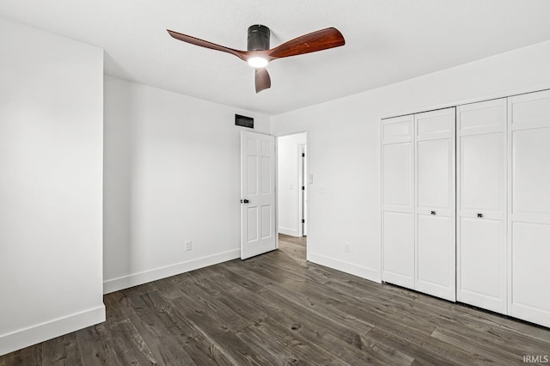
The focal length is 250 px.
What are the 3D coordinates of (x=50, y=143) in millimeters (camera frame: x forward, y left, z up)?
(2086, 1904, 331)

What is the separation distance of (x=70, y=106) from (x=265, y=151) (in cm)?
285

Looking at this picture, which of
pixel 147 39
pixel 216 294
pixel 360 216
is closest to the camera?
pixel 147 39

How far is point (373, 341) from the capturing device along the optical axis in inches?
81.4

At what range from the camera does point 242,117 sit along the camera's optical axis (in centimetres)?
430

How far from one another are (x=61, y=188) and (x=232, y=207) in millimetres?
2362

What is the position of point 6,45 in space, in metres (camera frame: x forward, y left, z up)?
(1.93, 2.11, 1.08)

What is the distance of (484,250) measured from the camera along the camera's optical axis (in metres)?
2.53

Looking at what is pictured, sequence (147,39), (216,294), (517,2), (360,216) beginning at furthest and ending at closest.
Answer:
(360,216)
(216,294)
(147,39)
(517,2)

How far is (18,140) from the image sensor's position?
6.44 ft

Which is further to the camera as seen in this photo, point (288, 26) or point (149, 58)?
point (149, 58)

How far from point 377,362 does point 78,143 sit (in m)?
3.07

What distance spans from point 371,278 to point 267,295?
4.78ft

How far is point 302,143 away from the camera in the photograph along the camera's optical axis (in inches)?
221

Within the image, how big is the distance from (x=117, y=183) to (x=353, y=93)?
333cm

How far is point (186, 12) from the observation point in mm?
1805

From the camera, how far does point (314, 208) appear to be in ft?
13.3

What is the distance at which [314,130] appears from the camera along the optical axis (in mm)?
4043

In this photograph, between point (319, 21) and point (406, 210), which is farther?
point (406, 210)

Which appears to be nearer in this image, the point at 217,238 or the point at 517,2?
the point at 517,2

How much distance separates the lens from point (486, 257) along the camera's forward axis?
2.51m

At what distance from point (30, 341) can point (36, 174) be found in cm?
136

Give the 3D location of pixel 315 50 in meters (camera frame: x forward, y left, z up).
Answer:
(1.77, -0.29, 0.95)
